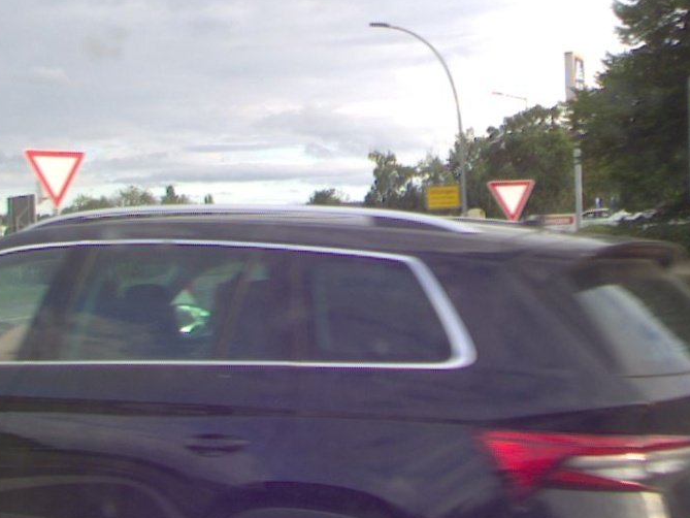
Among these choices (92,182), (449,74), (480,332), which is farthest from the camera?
(449,74)

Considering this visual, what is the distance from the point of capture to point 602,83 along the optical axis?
2648cm

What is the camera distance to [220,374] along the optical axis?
307 centimetres

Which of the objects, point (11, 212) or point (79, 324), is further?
point (11, 212)

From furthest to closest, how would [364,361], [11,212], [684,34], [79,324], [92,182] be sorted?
[11,212] > [684,34] > [92,182] > [79,324] > [364,361]

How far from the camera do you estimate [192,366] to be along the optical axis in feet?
9.92

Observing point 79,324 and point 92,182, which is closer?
point 79,324

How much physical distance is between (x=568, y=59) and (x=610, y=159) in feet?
77.1

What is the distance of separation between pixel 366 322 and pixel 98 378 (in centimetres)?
83

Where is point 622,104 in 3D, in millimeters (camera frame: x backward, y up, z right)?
(-25301, 3704, 6942)

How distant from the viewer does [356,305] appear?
304 cm

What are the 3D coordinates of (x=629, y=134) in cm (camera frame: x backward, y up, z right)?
(-2642, 311, 745)

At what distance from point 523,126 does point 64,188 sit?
146 ft

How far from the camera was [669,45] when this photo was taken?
26306 mm

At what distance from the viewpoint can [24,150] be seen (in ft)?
41.2

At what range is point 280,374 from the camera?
2947mm

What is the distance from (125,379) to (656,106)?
79.1 feet

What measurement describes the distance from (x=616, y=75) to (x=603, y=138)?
1.89 m

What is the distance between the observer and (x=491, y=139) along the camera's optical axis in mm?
54147

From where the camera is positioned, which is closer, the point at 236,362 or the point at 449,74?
the point at 236,362

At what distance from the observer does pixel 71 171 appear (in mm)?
13258

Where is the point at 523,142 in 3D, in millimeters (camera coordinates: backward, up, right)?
(-53114, 5875, 9386)

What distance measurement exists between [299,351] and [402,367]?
1.04 feet
